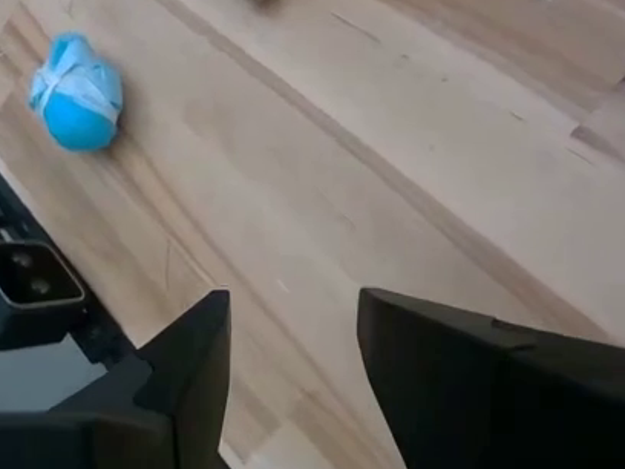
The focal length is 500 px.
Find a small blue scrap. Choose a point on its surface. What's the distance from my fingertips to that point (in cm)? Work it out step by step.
Where the fingertips would meet: at (295, 306), depth ≈ 10.9 cm
Small blue scrap: at (77, 88), depth ≈ 23.2 cm
Forward = object depth - fingertip depth = 23.2 - 10.9 = 12.3 cm
Right of the fingertips ≈ -9.0 cm
Down from the fingertips ≈ -8.1 cm
Total distance = √(forward² + right² + down²) = √(12.3² + (-9.0)² + (-8.1)²) = 17.3 cm
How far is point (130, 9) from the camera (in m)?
0.260
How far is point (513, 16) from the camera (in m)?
0.181
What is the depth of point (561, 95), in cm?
17.2
